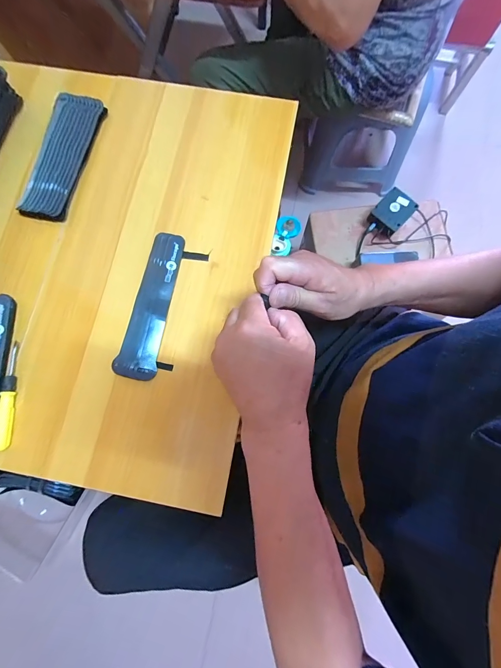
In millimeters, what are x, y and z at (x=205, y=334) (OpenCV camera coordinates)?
(-60, 1, 401)

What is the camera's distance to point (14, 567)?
30.19 inches

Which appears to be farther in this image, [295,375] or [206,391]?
[206,391]

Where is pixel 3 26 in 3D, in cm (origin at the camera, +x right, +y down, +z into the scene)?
(-52.1, -65.0, 63.8)

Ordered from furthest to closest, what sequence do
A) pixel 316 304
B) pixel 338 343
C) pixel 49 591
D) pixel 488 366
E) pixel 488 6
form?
pixel 49 591 → pixel 488 6 → pixel 338 343 → pixel 316 304 → pixel 488 366

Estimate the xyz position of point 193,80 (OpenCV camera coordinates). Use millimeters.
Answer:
(-112, -497, 592)

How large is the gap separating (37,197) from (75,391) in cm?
27.7

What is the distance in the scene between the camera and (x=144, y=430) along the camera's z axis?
1.193ft

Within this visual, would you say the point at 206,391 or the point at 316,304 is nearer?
the point at 316,304

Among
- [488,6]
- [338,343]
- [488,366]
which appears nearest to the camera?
[488,366]

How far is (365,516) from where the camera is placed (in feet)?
1.05

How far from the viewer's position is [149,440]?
359mm

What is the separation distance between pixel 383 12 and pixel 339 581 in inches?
30.55

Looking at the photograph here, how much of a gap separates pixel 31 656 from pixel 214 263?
118.3 cm

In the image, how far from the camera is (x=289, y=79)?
597mm

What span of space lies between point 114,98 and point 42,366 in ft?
1.38

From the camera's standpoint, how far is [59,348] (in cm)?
38.8

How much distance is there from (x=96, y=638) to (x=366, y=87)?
5.316 feet

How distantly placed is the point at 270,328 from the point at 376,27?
2.005 ft

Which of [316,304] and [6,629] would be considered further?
[6,629]

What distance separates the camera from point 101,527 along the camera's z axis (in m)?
0.39

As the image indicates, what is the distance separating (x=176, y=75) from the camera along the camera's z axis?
72.8 cm

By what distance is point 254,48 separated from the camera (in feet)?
1.88
